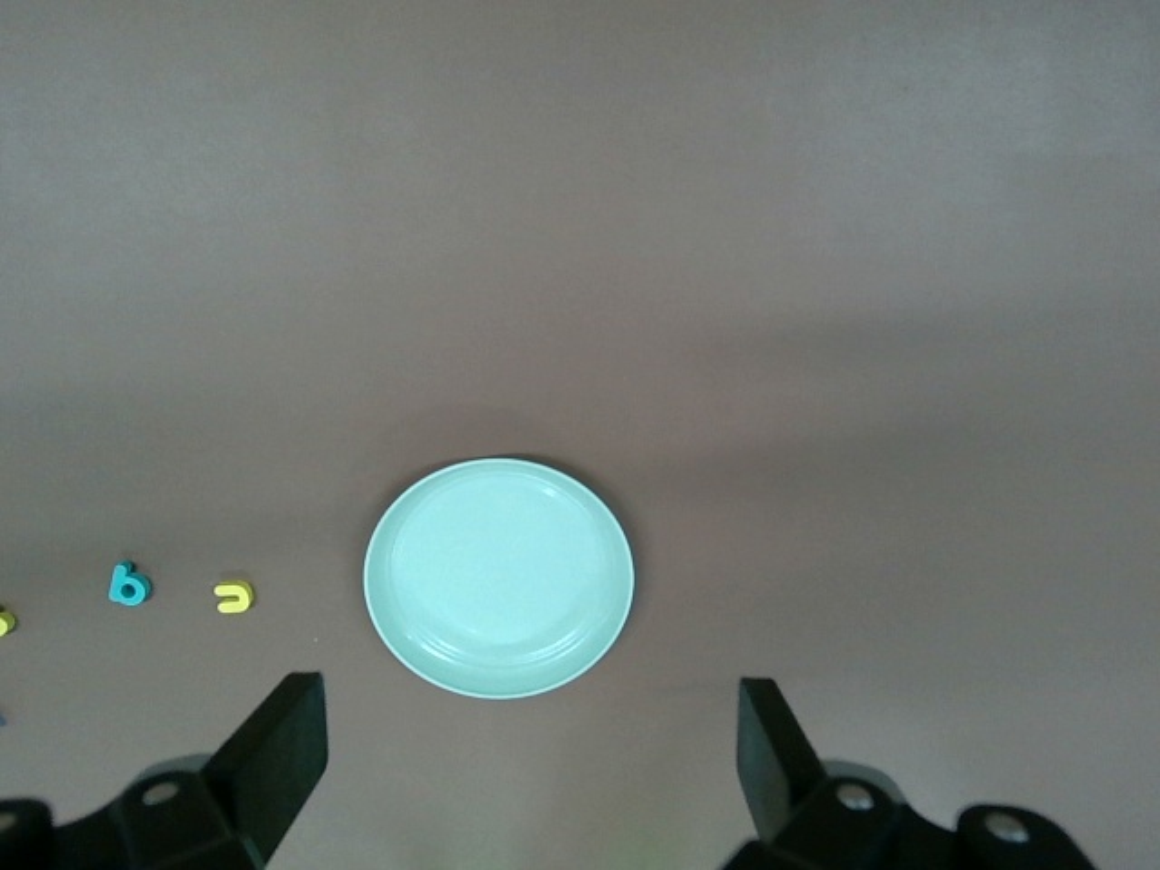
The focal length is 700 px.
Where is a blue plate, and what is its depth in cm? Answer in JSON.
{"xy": [497, 575], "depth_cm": 53.7}
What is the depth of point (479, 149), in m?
0.452
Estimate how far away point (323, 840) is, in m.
0.606
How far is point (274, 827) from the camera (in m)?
0.125
